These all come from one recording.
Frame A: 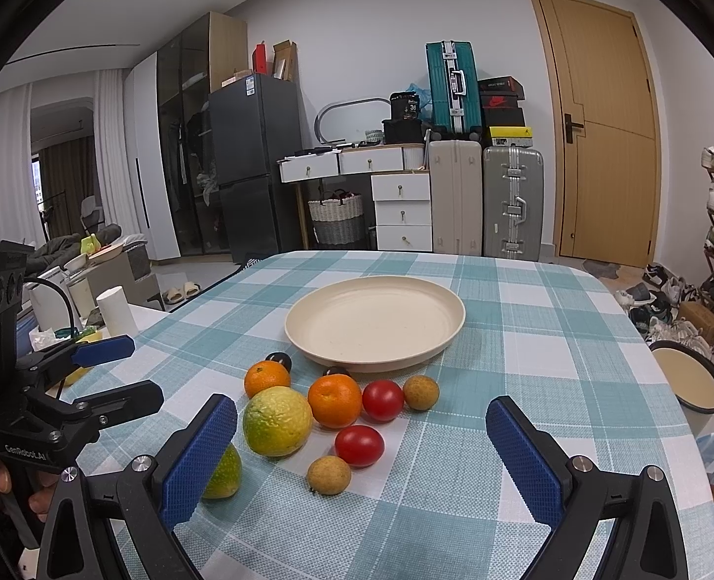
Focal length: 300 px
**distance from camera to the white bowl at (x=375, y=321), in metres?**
Maybe 0.392 metres.

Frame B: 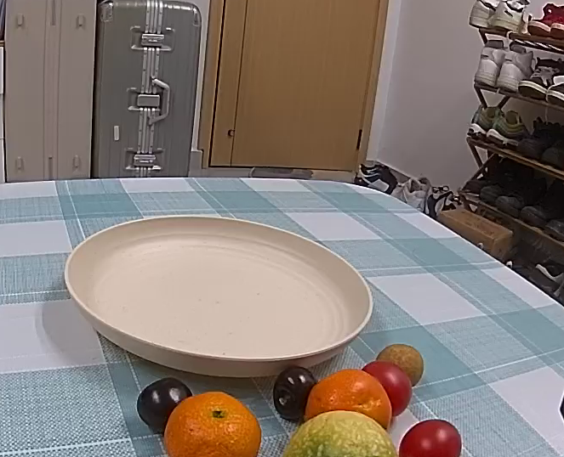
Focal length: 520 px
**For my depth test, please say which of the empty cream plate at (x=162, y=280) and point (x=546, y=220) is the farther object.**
Looks like point (x=546, y=220).

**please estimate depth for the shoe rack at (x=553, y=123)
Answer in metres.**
Roughly 2.059 metres.

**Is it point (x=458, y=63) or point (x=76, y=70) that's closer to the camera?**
I'd say point (x=76, y=70).

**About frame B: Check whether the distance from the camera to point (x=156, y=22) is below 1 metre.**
no

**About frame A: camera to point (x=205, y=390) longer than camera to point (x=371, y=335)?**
no

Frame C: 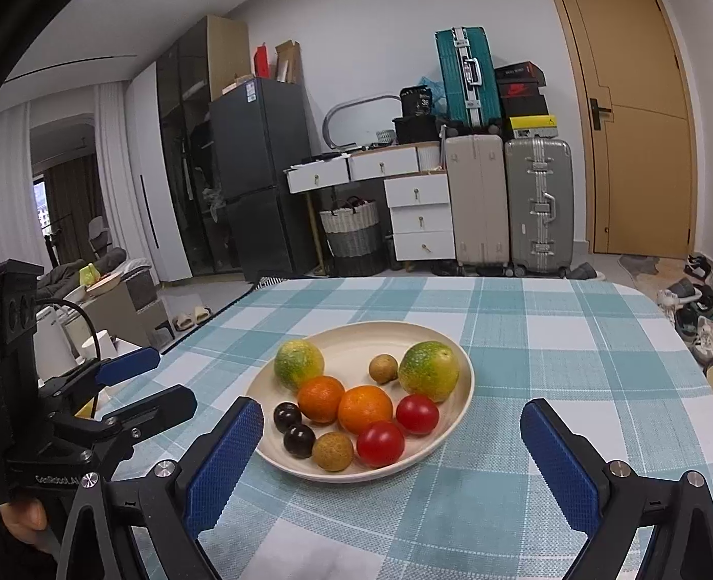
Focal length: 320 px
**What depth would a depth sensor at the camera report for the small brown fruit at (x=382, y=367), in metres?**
The depth is 0.299 metres.

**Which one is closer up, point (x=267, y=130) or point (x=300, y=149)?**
Point (x=267, y=130), it seems.

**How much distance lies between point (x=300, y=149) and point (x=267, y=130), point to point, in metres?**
They're about 0.373 metres apart.

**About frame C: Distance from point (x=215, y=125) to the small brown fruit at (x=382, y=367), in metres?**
Roughly 2.640 metres in a straight line.

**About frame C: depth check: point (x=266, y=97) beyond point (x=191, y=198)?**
no

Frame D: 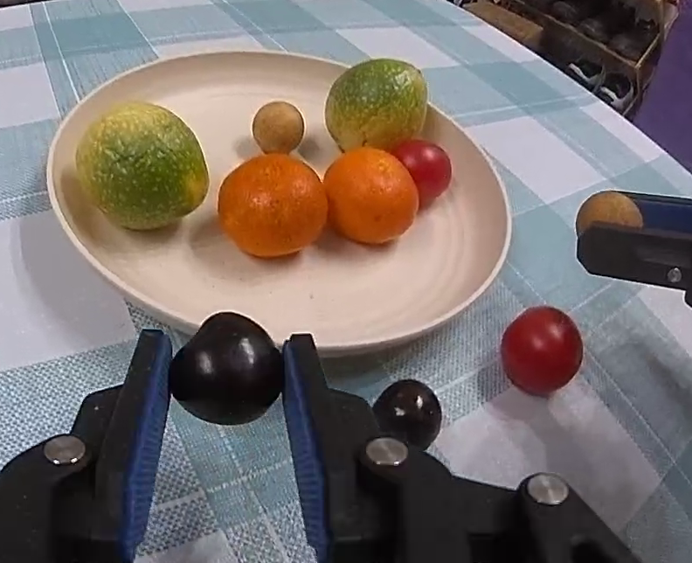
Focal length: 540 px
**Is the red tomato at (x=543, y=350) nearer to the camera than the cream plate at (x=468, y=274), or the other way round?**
That's the red tomato.

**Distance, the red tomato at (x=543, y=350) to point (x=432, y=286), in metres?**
~0.067 metres

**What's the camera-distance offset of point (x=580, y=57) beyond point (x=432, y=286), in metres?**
1.605 metres.

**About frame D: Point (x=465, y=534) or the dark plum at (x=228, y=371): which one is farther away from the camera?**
The dark plum at (x=228, y=371) sits farther back.

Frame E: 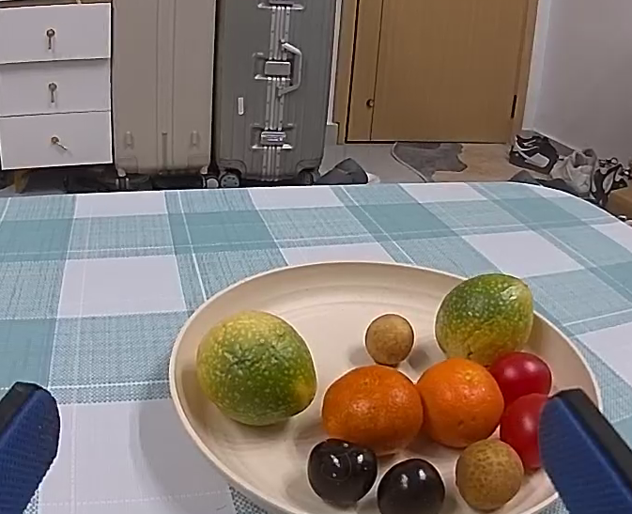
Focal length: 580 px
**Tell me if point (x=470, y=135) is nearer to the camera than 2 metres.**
no

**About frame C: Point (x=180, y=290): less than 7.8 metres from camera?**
yes

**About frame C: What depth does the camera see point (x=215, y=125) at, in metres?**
About 2.146 metres from the camera.

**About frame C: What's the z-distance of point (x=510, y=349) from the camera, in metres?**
0.320 metres from the camera.

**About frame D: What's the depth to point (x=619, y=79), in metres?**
It's roughly 1.791 metres from the lens.

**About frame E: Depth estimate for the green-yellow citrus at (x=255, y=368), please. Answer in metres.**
It's about 0.275 metres away.

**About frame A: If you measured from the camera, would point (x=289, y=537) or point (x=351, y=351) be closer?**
Point (x=289, y=537).

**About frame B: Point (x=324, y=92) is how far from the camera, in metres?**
The depth is 2.984 metres.

